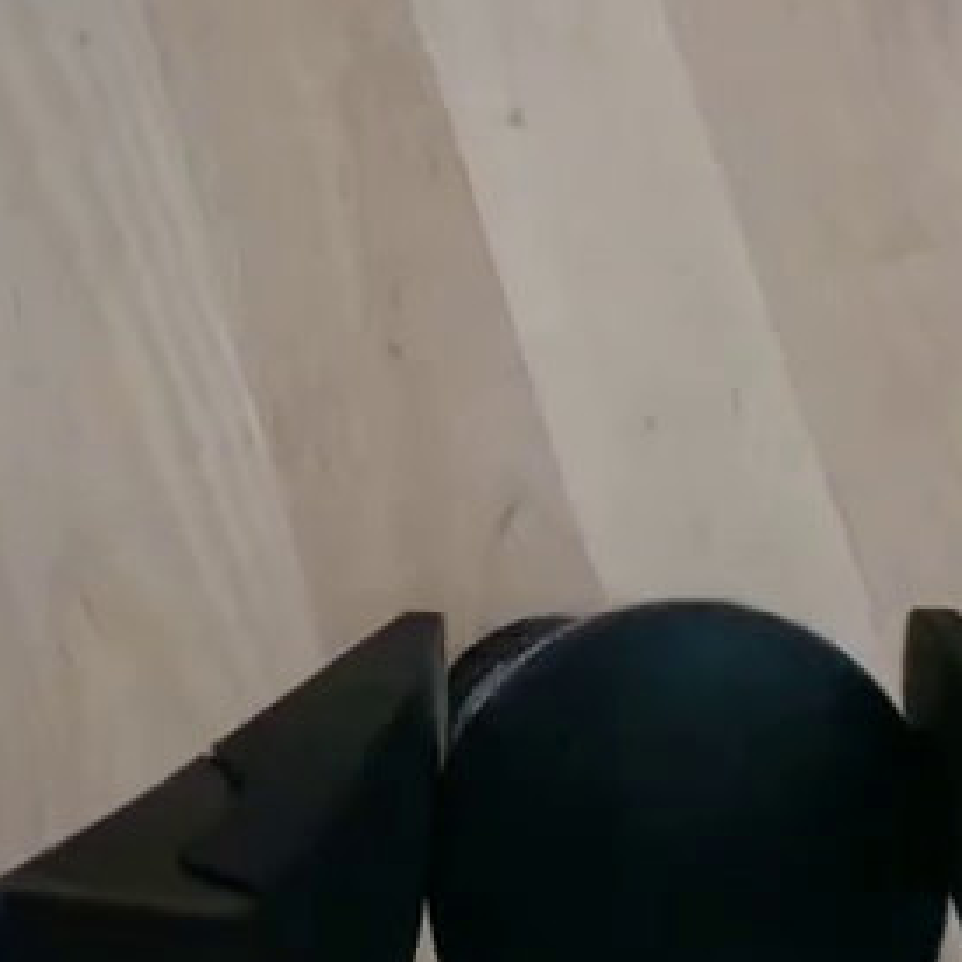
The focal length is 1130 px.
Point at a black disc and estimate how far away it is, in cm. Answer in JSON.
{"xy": [683, 841], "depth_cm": 9.0}
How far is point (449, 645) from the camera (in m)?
0.193
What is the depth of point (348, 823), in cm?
7.1
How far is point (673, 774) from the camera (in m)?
0.091
